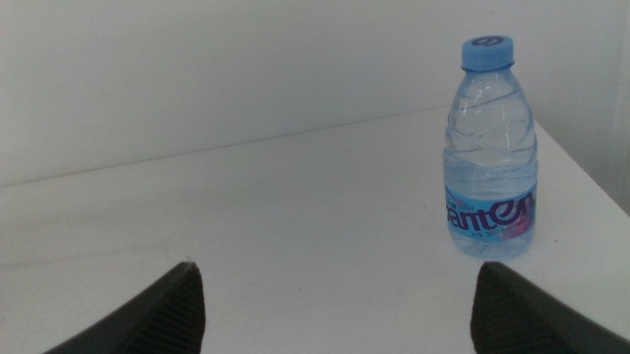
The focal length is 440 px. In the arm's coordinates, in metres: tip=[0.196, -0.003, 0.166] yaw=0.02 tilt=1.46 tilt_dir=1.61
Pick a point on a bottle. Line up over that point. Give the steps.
Bottle: pixel (490, 162)
Going straight down, the gripper lands: below the picture
Offset right in the picture ≈ 0.101 m
Offset up in the picture ≈ 0.184 m
Picture right, in the arm's axes = (cos(yaw), sin(yaw)) = (cos(0.02), sin(0.02)) = (1.000, 0.020)
Picture up, in the arm's axes = (-sin(yaw), cos(yaw)) = (-0.020, 1.000)
Move = offset right × picture right + offset up × picture up = 0.101 × (1.000, 0.020) + 0.184 × (-0.020, 1.000) = (0.097, 0.186) m
Goal = tip + move = (0.196, -0.003) + (0.097, 0.186) = (0.293, 0.183) m
Length of the move = √(0.097² + 0.186²) = 0.210 m
Lined up to begin with (within 0.02 m)? 0.210 ≥ 0.02, so no
